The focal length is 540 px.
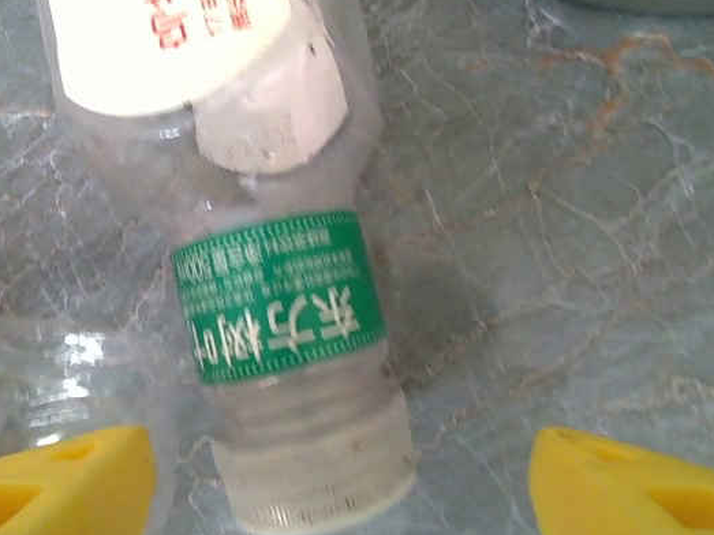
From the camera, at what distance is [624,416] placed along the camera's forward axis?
0.130 m

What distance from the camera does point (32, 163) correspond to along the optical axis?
0.158 metres

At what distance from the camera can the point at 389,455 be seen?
0.336ft

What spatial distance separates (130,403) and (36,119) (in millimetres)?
91

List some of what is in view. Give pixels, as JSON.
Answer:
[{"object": "clear green-labelled plastic bottle", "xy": [287, 337]}]

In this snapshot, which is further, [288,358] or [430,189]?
[430,189]

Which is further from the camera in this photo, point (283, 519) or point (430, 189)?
point (430, 189)

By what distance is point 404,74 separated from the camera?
14.3cm

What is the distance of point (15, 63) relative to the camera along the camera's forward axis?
161 mm

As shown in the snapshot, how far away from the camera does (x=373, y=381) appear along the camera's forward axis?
102mm

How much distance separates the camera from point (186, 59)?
0.085 metres

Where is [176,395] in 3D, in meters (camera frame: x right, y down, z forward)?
(-0.050, 0.035, 0.147)

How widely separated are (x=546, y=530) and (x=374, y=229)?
3.10 inches

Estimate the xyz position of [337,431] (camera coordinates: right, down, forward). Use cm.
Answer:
(-0.4, 3.0, 9.7)

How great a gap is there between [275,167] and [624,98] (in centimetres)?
9.3

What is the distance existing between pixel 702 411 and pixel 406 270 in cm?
7.7

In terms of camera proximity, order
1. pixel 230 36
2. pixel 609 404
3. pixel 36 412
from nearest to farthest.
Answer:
pixel 230 36
pixel 609 404
pixel 36 412

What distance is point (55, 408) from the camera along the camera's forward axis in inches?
5.99
